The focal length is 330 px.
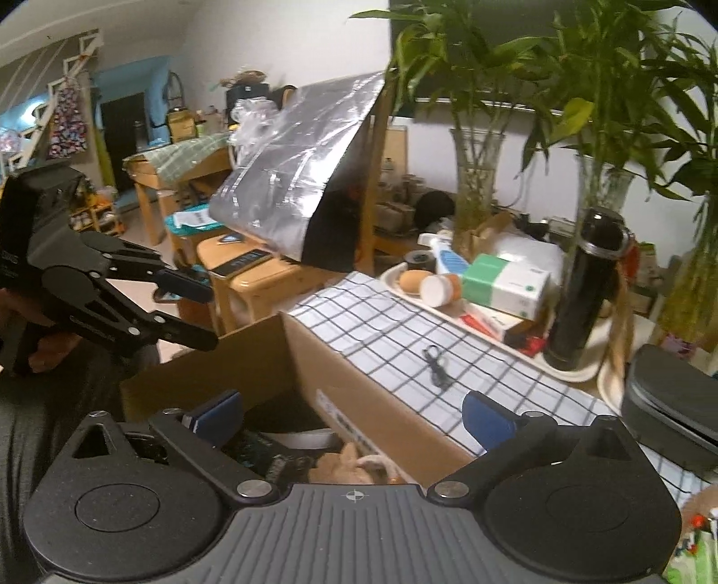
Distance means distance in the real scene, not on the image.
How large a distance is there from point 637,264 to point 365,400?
80.7 cm

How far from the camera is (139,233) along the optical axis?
8.509ft

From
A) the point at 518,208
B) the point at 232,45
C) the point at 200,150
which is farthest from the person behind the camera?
the point at 232,45

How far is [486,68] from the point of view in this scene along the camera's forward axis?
39.6cm

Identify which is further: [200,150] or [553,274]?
[200,150]

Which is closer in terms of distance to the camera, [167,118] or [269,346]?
[269,346]

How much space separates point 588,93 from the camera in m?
0.33

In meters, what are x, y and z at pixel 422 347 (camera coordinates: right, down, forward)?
(0.102, 0.051, 0.498)

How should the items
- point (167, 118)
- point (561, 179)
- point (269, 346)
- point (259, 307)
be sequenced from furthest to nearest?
point (167, 118), point (561, 179), point (259, 307), point (269, 346)

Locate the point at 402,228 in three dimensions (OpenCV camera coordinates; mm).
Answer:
(156, -277, 1079)

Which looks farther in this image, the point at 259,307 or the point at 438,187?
the point at 438,187

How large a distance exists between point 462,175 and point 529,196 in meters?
0.56

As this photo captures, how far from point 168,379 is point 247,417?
95 millimetres

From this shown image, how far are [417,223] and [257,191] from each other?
515 mm

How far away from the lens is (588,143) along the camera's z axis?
0.39 meters

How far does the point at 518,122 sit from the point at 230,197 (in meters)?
0.97

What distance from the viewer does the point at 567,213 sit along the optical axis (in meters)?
0.91

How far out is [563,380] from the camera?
405 millimetres

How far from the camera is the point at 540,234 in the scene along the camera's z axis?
78.5 centimetres

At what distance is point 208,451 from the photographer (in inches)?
2.75

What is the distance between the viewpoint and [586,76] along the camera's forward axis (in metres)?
0.32

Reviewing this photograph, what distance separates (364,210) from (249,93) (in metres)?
1.38

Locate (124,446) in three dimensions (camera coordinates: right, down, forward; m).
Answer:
(-0.055, 0.032, 0.063)
